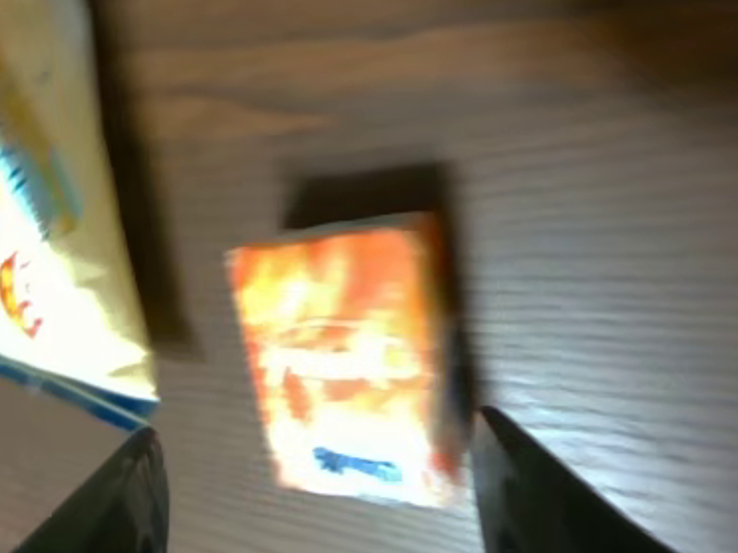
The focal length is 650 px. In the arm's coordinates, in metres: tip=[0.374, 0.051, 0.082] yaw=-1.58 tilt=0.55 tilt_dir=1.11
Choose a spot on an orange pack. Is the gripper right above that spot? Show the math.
Orange pack: pixel (335, 289)
Spot straight below the gripper: (440, 332)
Error right in the picture ≈ -0.023 m
Error up in the picture ≈ 0.010 m
Picture right, in the arm's axes = (cos(yaw), sin(yaw)) = (cos(-1.58), sin(-1.58)) = (-0.009, -1.000)
Picture up, in the arm's axes = (-sin(yaw), cos(yaw)) = (1.000, -0.009)
Move = error right × picture right + error up × picture up = -0.023 × (-0.009, -1.000) + 0.010 × (1.000, -0.009) = (0.010, 0.023) m
Target = tip + move = (0.374, 0.051) + (0.010, 0.023) = (0.384, 0.074) m
Distance to move = √(0.010² + 0.023²) = 0.025 m
Lined up (within 0.02 m)? 0.025 ≥ 0.02, so no
